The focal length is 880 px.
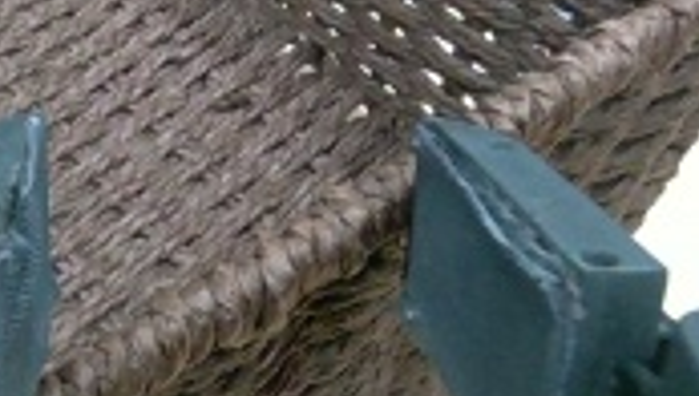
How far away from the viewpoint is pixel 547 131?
0.122m

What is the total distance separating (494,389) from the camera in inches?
3.34

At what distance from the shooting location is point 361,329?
12.9cm

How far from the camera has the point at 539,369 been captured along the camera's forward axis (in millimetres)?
77

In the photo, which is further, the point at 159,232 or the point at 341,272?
the point at 159,232

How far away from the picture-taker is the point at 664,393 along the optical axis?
0.072 meters

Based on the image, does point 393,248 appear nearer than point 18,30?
Yes

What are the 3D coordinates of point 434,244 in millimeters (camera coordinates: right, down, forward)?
(8, 5, 95)

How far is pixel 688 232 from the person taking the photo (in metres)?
0.286

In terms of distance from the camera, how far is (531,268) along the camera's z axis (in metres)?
0.078

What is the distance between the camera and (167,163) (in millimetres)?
241

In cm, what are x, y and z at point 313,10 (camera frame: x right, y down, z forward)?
(-1.2, -6.1, 28.7)

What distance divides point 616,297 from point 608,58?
2.54 inches

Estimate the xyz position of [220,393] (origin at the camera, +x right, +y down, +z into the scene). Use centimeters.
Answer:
(-1.6, 2.3, 10.6)

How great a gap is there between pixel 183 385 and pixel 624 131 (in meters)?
0.094

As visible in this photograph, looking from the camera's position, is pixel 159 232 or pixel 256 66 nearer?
pixel 159 232

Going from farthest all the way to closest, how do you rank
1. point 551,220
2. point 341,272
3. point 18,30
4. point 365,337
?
point 18,30
point 365,337
point 341,272
point 551,220

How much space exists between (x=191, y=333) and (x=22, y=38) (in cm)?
20.5

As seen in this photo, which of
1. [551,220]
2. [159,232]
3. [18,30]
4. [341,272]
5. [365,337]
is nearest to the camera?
[551,220]

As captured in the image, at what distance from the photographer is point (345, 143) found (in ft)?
0.846

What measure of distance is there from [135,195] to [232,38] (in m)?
0.071

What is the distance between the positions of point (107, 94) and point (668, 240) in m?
0.170

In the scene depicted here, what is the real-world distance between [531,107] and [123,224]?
136mm
